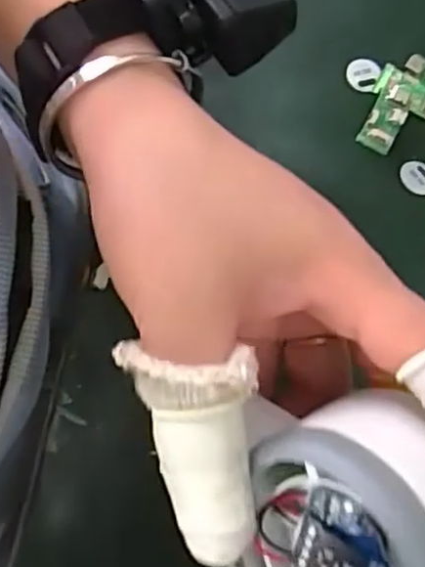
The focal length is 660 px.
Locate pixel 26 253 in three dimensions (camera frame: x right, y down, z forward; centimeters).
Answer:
(-9.9, -1.6, 34.7)

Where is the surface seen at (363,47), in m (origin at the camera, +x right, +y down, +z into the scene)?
(0.076, -0.118, 0.325)

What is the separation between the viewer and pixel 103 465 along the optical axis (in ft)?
1.093

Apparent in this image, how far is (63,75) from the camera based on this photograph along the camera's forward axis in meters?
0.200

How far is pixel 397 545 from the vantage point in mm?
177

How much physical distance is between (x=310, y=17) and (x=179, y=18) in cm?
14.0

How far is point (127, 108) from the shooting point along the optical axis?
197 millimetres

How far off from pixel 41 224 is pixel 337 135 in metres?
0.167

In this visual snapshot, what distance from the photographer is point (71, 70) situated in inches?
7.84

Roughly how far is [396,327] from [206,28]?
0.106m

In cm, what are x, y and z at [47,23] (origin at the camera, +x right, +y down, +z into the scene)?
(-5.5, -8.6, 20.5)

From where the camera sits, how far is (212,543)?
0.183 m

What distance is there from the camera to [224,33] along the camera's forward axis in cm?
20.9

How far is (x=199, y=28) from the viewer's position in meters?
0.207

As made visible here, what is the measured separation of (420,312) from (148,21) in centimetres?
11.9

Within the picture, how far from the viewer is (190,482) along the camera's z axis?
0.181 metres
